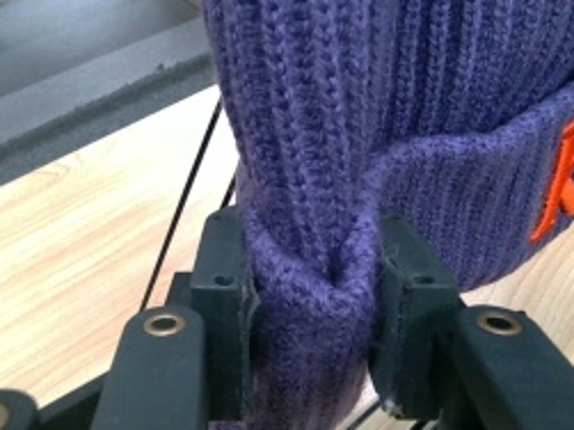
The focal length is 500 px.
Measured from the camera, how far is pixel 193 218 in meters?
0.408

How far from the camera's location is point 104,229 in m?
0.396

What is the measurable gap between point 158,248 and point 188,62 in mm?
1311

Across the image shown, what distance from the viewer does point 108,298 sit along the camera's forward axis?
35.5 centimetres

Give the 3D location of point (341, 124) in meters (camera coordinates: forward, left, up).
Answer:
(0.068, -0.007, 0.012)

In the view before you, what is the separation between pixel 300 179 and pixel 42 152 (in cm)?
139.4

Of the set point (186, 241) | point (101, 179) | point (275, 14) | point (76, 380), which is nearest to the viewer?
point (275, 14)

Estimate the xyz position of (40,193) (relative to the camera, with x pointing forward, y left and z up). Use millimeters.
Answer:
(418, 215, 19)

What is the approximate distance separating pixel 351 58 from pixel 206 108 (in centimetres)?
45.3

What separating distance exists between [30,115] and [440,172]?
150.8 cm

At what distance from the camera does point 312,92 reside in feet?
0.214

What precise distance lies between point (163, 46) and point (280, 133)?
1.700m

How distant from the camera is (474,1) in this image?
0.277ft

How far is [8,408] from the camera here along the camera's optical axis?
5.4cm

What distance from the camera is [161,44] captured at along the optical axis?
1629mm

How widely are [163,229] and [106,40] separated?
1.467 meters

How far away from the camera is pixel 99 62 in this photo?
1.550 meters

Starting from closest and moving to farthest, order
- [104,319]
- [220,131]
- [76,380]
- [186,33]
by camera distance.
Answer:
[76,380], [104,319], [220,131], [186,33]

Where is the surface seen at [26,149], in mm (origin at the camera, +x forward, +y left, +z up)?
(1293, 705, 177)

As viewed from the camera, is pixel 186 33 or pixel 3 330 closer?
pixel 3 330

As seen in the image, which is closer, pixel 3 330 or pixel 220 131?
pixel 3 330

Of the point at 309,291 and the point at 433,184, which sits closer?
the point at 309,291

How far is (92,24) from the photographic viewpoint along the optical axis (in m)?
1.696
